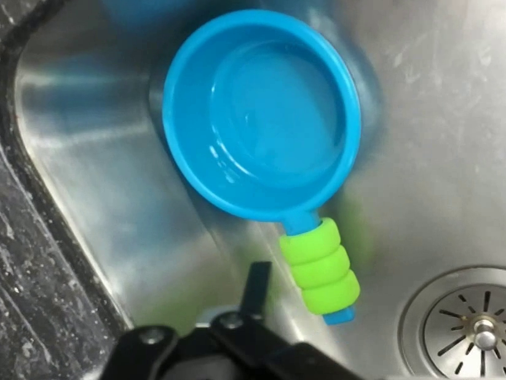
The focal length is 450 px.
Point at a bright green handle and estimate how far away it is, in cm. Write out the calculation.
Position in the image: (312, 250)
Edge pixels: (306, 232), (340, 310)
Size in pixels = √((340 - 306)² + (310 - 232)²) = 85 px
Real size ≈ 5.2 cm
Distance = focal length × real size / size in pixels = 450 × 5.2 / 85 = 27.5 cm
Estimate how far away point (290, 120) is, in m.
0.295
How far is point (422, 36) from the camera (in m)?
0.264
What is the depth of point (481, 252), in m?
0.292
